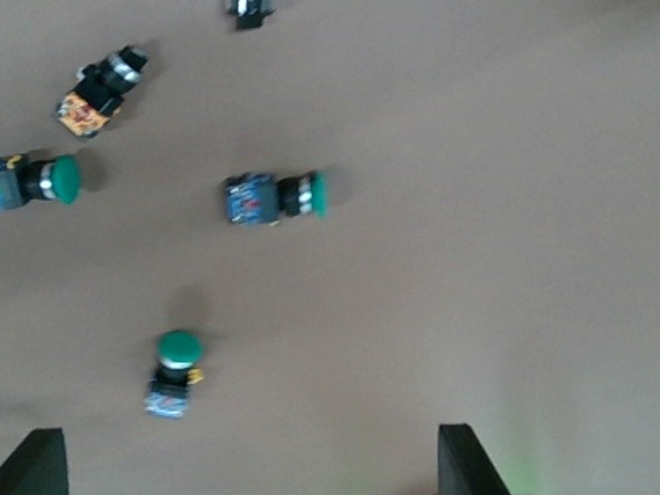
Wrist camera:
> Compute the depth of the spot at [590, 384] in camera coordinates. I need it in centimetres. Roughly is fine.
66 centimetres
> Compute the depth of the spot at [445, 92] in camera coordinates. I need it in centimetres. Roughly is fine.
50 centimetres
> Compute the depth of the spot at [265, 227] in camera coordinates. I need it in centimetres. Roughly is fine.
54 centimetres
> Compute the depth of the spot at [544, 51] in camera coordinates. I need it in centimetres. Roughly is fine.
50 centimetres
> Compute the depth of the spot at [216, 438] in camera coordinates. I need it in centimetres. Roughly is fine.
64 centimetres
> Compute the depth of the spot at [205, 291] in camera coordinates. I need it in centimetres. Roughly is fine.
56 centimetres
